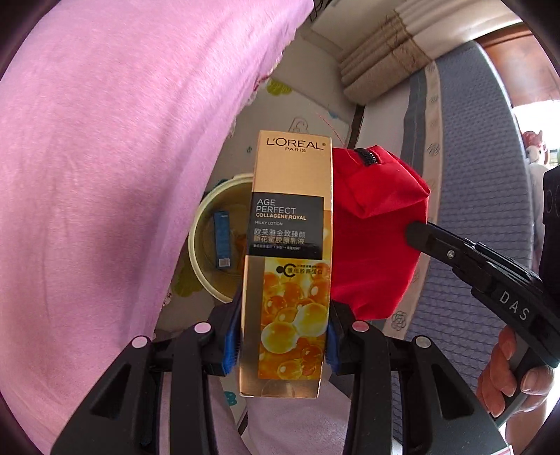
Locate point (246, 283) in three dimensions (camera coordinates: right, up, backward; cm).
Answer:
(-1.3, -1.9, -8.2)

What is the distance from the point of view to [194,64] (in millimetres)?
157

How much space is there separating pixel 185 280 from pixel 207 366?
2.056 ft

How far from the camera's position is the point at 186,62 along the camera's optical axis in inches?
5.97

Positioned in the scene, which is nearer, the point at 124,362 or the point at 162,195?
the point at 124,362

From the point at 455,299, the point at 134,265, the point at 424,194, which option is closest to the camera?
the point at 424,194

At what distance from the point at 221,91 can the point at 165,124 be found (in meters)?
0.081

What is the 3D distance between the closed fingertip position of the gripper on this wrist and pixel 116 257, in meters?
0.151

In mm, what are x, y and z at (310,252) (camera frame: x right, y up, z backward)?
(12, -7, -84)

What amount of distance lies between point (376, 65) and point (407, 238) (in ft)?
2.618

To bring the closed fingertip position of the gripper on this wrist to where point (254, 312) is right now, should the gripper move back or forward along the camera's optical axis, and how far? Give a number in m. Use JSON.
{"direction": "back", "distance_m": 0.050}

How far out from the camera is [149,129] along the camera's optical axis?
15.2 cm

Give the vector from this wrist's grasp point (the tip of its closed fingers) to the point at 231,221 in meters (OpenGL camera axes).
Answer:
(-0.149, 0.075, -0.519)

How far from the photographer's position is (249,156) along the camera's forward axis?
0.679m

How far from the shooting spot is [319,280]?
8.3cm

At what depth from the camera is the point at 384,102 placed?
653mm

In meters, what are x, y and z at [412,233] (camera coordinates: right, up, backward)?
(0.088, 0.001, -0.124)

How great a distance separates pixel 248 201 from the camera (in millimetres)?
614

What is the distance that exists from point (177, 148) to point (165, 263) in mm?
195

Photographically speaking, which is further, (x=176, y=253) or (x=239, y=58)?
(x=176, y=253)

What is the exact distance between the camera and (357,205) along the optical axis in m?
0.121

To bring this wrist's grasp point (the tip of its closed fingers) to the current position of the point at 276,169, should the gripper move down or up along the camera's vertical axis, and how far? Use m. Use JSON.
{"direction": "up", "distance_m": 0.063}

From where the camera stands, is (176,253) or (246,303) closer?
(246,303)

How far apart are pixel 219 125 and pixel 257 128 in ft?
1.497

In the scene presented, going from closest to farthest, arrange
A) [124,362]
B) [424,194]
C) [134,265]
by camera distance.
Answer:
[124,362], [424,194], [134,265]

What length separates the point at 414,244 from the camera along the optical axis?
0.408 ft

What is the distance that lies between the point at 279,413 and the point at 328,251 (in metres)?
0.316
